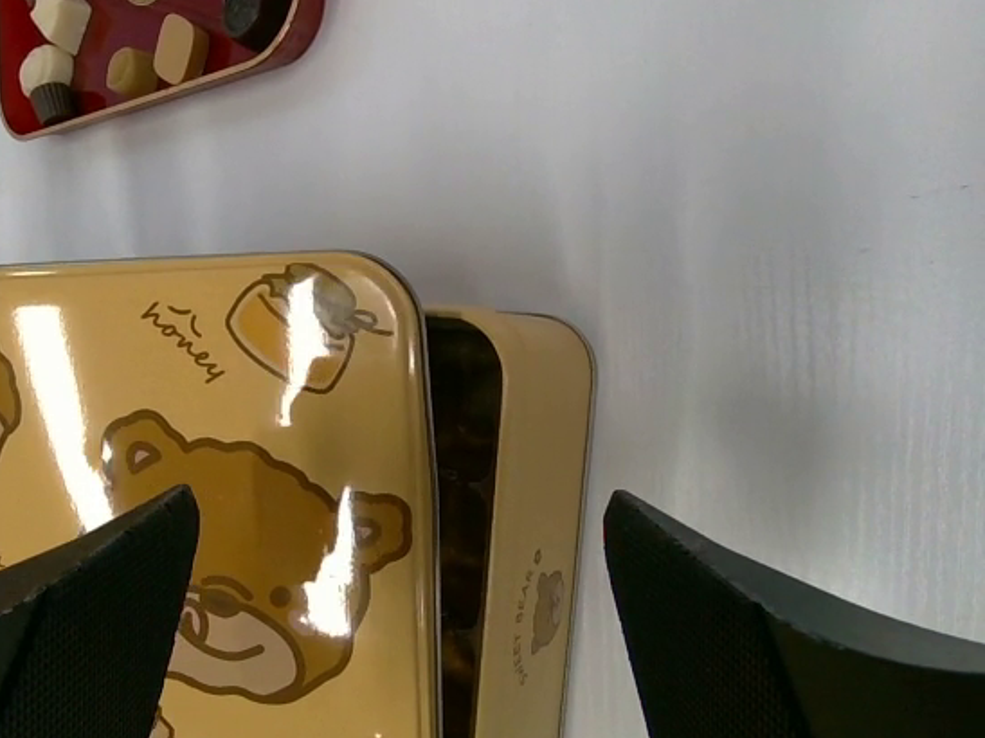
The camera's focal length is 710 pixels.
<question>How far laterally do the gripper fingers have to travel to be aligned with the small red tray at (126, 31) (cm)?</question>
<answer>Best guess: 13.9cm left.</answer>
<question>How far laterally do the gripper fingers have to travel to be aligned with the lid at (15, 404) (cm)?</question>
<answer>Best guess: 9.7cm left.</answer>
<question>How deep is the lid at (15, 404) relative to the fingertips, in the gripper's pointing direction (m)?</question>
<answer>Approx. 0.035m.</answer>
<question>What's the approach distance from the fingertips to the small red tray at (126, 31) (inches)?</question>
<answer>11.3in more.</answer>
